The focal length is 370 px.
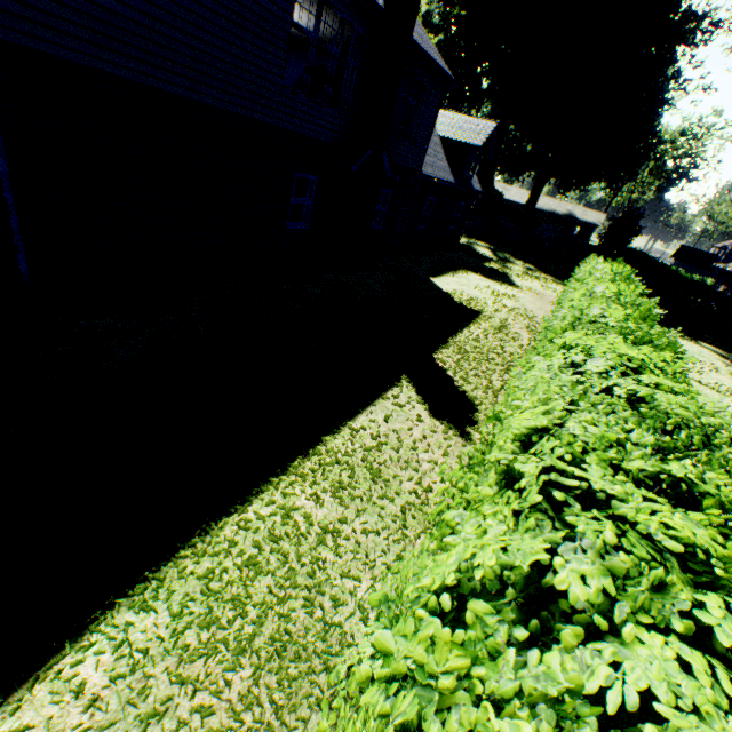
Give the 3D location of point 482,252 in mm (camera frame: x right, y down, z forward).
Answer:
(7821, -7667, 24656)

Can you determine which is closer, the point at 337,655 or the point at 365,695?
the point at 365,695

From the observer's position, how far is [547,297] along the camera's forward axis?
60.4 ft

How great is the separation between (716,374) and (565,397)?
16678mm

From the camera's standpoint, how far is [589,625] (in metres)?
1.82

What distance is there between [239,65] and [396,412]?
26.3 feet

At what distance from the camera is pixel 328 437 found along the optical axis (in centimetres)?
547

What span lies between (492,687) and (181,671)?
2.73 meters

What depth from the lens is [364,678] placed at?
58.7 inches

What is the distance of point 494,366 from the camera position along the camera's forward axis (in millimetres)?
9195

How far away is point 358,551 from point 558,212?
247ft

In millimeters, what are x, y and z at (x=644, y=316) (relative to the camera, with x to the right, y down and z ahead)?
(5992, -1071, 7875)

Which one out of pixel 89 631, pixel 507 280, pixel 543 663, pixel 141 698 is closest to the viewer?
pixel 543 663

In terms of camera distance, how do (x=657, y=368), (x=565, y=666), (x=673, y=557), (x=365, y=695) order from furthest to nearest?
(x=657, y=368) → (x=673, y=557) → (x=565, y=666) → (x=365, y=695)

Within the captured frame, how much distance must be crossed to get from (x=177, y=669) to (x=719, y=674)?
3.45 m

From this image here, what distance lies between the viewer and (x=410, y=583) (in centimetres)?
201

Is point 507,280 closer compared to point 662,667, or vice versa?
point 662,667

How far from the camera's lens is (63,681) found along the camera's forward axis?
104 inches

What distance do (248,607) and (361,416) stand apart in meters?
3.31

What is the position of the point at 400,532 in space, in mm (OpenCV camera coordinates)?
(421, 2009, 4418)

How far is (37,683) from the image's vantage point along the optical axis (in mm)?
2633

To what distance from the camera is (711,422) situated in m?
3.50
